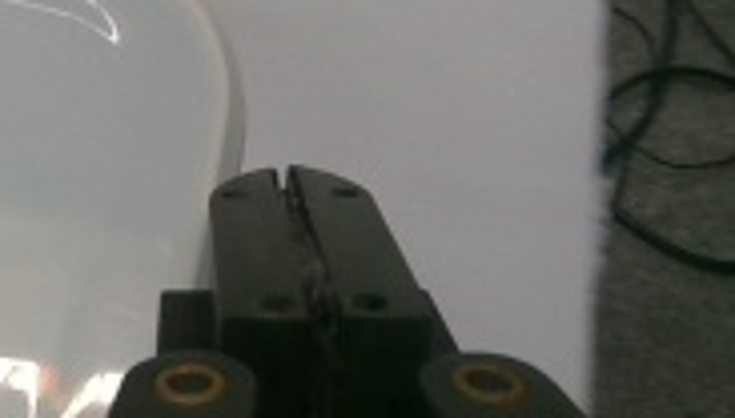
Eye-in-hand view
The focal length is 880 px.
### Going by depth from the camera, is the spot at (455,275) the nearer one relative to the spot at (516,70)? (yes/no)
Yes.

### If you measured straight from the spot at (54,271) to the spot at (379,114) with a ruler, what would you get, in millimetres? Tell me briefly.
Looks like 75 millimetres.

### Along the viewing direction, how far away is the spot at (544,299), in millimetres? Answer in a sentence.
Its depth is about 174 millimetres.

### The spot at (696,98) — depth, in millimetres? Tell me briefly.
About 672 millimetres.

